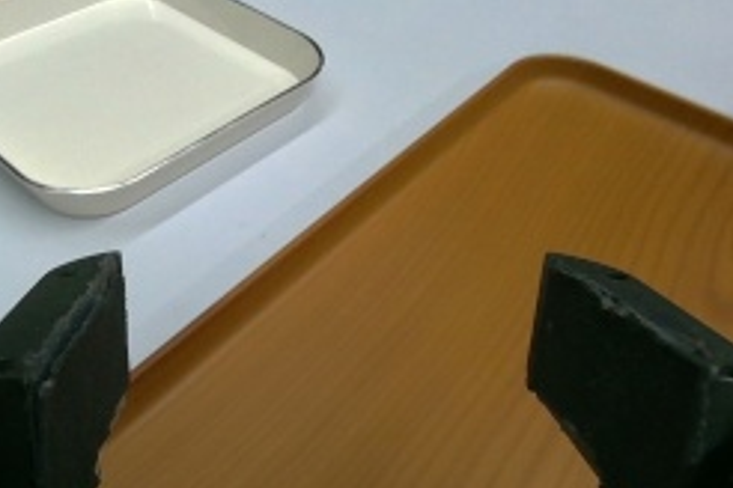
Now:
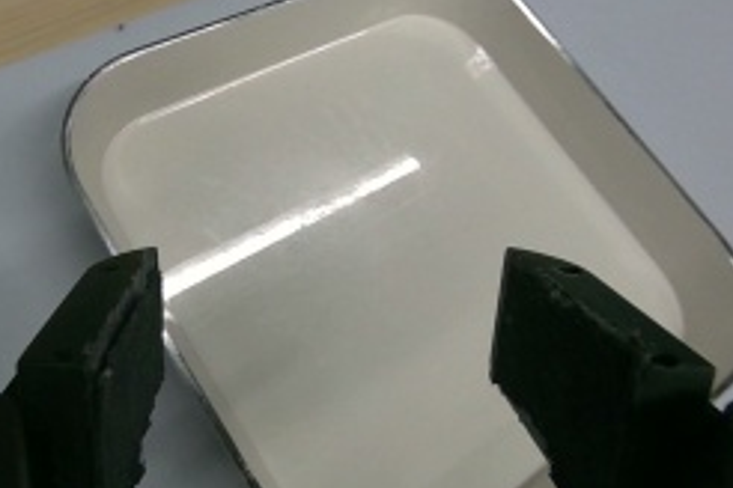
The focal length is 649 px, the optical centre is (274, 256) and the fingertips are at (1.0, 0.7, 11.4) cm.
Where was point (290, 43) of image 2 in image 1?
[39, 16]
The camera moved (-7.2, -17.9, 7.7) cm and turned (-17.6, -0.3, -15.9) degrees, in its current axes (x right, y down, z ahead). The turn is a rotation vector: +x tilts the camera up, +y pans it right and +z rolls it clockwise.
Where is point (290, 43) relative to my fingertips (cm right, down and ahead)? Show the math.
Same point in image 1: (39, 16)
Lens distortion: small
Without the rotation = (39, 16) rotated by (17.6, 0.3, 15.9) degrees = (116, -319)
Parallax in y = -319 − 43 = -362 px
Pixels from centre = -319 − 256 = -575 px
Depth = (focal length × move down − pixels from centre × move ahead) / parallax = (649 × (-17.9) − (-575) × 7.7) / (-362) = (-11617.1 − (-4427.5)) / (-362) = -7189.6 / (-362) = 19.9 cm
Right of the camera = (x − centre x) × depth / focal length = (290 − 274) × 19.9 / 649 = 0.5 cm
Down from the camera = (y − centre y) × depth / focal length = (43 − 256) × 19.9 / 649 = -6.5 cm
From the fingertips = (right, down, depth) − fingertips = (0.5, -6.5, 19.9) − (1.0, 0.7, 11.4) = (-0.5, -7.2, 8.5) cm
If I closed now, would that point be between the fingertips? no
